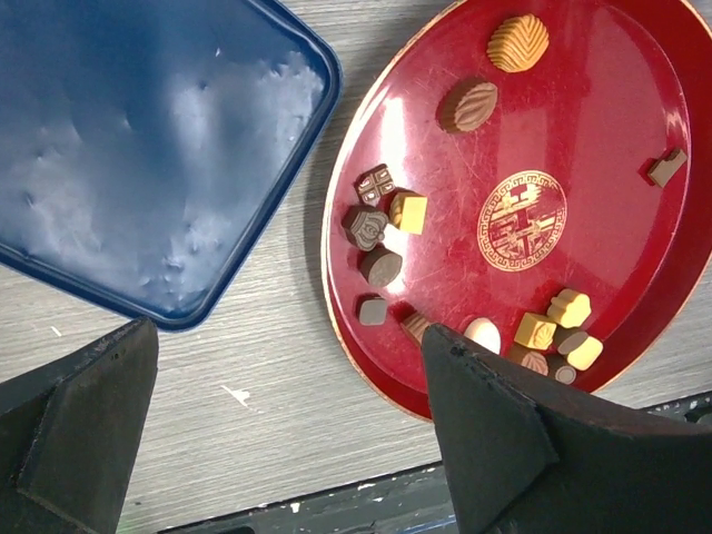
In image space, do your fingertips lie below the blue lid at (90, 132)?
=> Yes
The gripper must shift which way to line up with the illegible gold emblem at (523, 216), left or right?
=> Right
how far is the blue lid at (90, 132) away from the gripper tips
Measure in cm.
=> 17.2 cm
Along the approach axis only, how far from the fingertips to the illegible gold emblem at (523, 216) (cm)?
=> 15.7 cm
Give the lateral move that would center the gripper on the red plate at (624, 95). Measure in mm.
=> Right: 222 mm
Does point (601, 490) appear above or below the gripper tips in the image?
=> Below
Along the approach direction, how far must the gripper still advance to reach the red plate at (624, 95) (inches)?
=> 8.3 in
